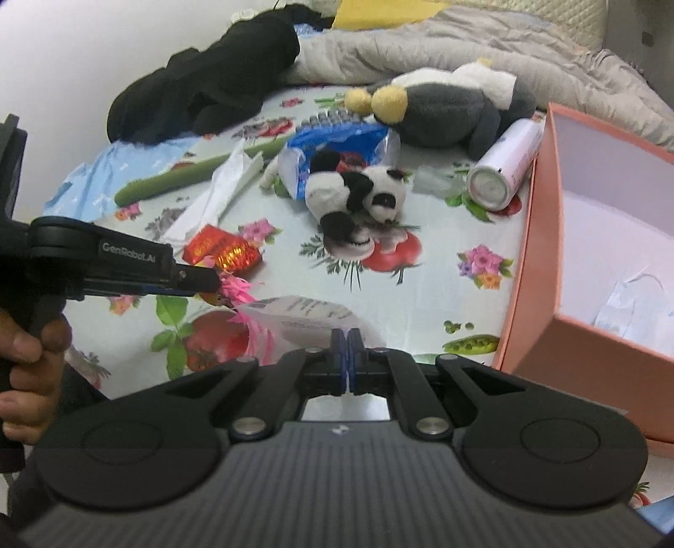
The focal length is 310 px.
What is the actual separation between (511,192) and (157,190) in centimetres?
50.9

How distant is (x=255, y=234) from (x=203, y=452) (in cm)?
32.5

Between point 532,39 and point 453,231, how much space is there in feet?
2.827

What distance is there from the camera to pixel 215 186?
405 mm

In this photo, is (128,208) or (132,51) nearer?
(128,208)

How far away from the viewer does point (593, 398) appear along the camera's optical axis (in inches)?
4.99

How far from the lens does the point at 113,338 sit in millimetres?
261

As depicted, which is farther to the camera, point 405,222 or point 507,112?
point 507,112

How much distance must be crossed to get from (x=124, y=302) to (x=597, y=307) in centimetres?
51.1

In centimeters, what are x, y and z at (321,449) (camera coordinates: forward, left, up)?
(5.0, 0.4, -3.5)

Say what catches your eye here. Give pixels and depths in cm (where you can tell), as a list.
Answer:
- white spray can (506,165): 31.2 cm
- clear printed plastic wrapper (303,314)
- beige quilted blanket (421,47): 57.2 cm
- open salmon-pink cardboard box (544,236)

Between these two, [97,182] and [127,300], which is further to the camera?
[97,182]

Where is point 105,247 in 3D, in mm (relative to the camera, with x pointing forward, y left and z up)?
(119, 114, 6)

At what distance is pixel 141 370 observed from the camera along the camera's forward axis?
0.787 feet

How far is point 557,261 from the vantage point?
0.134 m

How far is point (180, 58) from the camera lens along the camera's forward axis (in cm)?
73.2

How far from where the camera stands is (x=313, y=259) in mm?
319

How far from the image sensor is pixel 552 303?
11.9 cm
